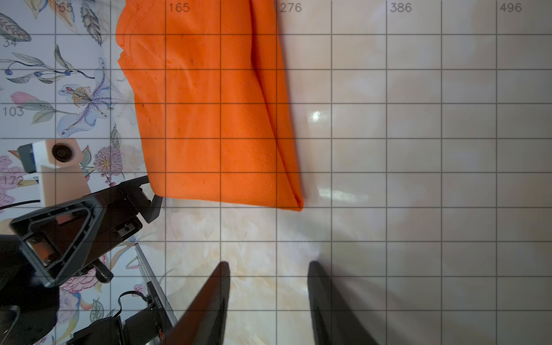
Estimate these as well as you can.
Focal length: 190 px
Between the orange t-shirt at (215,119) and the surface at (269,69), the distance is four centimetres.
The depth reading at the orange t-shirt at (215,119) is eleven centimetres.
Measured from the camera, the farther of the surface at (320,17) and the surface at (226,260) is the surface at (226,260).
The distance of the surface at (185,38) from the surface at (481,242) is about sixteen centimetres.
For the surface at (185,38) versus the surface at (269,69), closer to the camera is the surface at (269,69).
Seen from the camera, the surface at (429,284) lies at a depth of six centimetres.
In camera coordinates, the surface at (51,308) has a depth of twenty-four centimetres.
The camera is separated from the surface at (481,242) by five centimetres.
